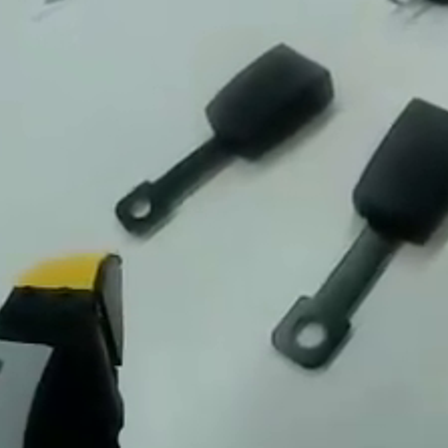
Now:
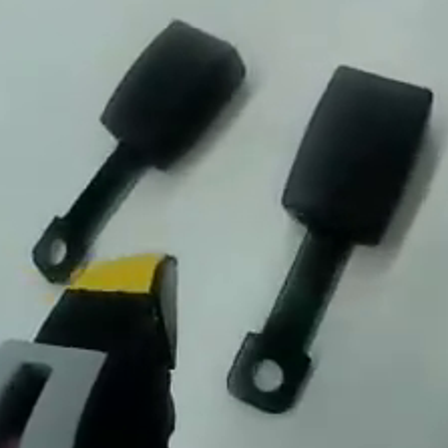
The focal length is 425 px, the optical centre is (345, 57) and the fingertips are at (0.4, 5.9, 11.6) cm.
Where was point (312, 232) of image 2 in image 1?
[370, 225]
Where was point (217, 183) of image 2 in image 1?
[294, 178]
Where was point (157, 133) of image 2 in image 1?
[251, 130]
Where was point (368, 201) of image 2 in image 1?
[422, 208]
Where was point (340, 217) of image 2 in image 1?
[396, 217]
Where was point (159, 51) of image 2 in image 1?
[265, 65]
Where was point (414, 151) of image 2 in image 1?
out of view
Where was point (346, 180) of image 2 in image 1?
[407, 187]
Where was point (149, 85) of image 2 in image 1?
[252, 90]
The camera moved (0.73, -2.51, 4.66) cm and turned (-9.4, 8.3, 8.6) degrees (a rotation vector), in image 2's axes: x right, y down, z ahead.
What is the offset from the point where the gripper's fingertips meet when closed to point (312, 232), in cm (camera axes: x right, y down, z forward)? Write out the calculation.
Same point in image 1: (370, 225)
Lens distortion: large, but it has little effect on this depth
Without the rotation = (370, 225) rotated by (9.4, -8.3, -8.6) degrees = (327, 148)
Shift in y = 148 - 232 = -84 px
Pixels from centre = 148 - 57 = 91 px
Depth = (focal length * move down - pixels from centre * move ahead) / shift = (425 * (-2.51) - 91 * 4.66) / (-84) = (-1066.75 - 424.06) / (-84) = -1490.81 / (-84) = 17.7 cm
Right of the camera: about -1.5 cm
Down from the camera: about 7.7 cm
From the fingertips = (right, down, depth) - fingertips = (-1.5, 7.7, 17.7) - (0.4, 5.9, 11.6) = (-1.9, 1.8, 6.1) cm
Is that point where the fingertips would close? no
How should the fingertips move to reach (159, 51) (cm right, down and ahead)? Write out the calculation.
Same point in image 1: (265, 65)
Lens distortion: large, but it has little effect on this depth
Without the rotation = (265, 65) rotated by (9.4, -8.3, -8.6) degrees = (195, 11)
Shift in y = 11 - 51 = -40 px
Pixels from centre = 11 - 57 = -46 px
Depth = (focal length * move down - pixels from centre * move ahead) / shift = (425 * (-2.51) - (-46) * 4.66) / (-40) = (-1066.75 - (-214.36)) / (-40) = -852.39 / (-40) = 21.3 cm
Right of the camera: about -10.0 cm
Down from the camera: about -0.3 cm
From the fingertips = (right, down, depth) - fingertips = (-10.0, -0.3, 21.3) - (0.4, 5.9, 11.6) = (-10.4, -6.2, 9.7) cm
Is that point where the fingertips would close? no
